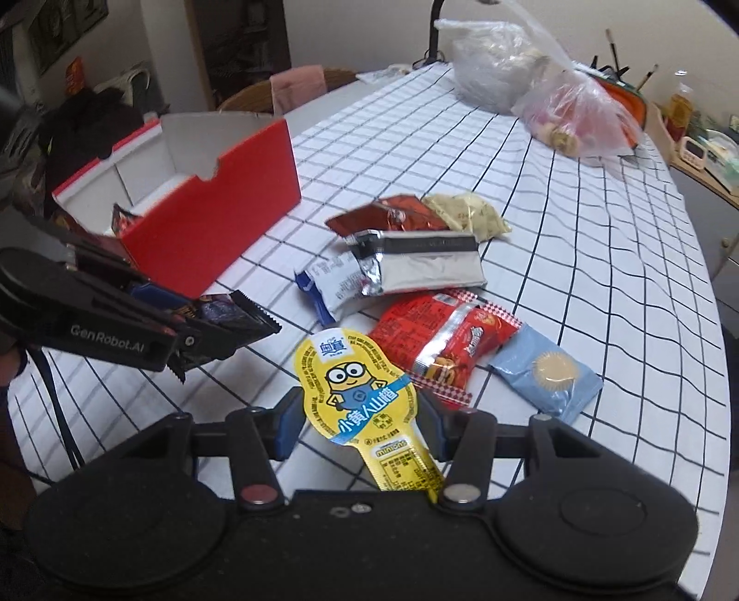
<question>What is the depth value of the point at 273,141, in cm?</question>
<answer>The camera is 30.7 cm from the point at 273,141.</answer>
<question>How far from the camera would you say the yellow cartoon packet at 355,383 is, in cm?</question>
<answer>Roughly 14.2 cm.</answer>
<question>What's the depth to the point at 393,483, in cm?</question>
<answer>Maybe 11.1 cm.</answer>
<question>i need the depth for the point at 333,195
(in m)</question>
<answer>About 0.394 m from the camera.</answer>
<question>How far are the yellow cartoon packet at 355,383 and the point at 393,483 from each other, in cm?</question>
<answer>The distance is about 4.6 cm.</answer>
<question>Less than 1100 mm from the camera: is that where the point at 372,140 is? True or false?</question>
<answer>true</answer>
